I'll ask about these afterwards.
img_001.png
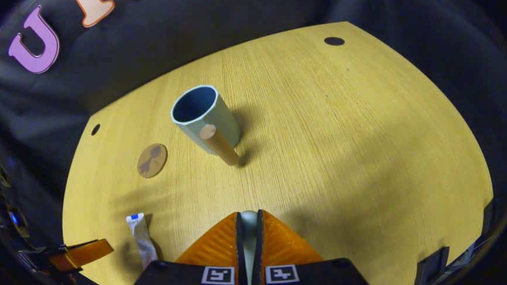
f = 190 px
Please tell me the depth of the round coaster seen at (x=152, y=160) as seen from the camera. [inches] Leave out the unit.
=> 13.7
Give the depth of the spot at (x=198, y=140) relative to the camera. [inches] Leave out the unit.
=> 10.5
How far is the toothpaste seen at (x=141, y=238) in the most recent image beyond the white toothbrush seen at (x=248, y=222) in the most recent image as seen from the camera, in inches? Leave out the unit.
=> 4.1
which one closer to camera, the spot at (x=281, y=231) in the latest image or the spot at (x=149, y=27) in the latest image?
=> spot at (x=281, y=231) in the latest image
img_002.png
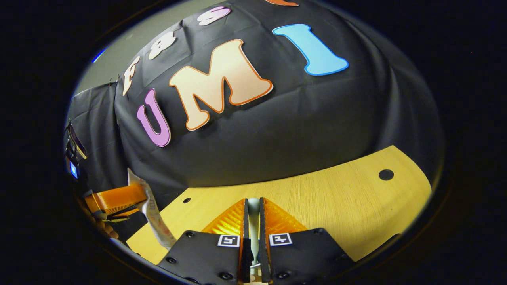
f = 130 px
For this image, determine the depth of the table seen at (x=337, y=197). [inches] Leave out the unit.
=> 9.6
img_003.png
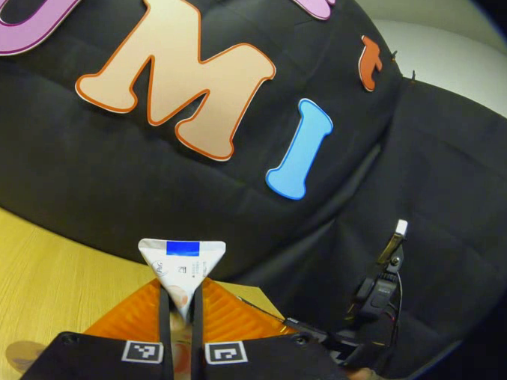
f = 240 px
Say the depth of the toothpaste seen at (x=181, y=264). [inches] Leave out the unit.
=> 4.6
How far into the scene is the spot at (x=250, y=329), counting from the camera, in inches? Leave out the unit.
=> 3.3
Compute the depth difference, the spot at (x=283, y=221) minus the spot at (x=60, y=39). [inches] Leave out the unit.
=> 16.9
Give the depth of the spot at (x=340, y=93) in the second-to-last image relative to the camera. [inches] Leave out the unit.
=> 11.2
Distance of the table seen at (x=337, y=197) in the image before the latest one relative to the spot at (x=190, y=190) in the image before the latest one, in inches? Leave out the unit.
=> 29.0
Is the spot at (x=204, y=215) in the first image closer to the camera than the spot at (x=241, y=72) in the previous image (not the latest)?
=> yes
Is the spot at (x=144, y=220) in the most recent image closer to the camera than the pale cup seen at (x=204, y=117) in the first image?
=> no
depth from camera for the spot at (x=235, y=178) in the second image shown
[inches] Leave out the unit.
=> 20.6
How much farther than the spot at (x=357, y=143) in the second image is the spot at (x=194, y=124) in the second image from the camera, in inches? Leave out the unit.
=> 5.7
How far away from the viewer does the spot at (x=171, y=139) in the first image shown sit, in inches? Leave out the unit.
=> 14.5
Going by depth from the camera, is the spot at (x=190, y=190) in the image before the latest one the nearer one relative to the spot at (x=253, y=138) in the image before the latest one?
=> no
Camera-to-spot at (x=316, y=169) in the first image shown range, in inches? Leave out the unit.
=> 9.7
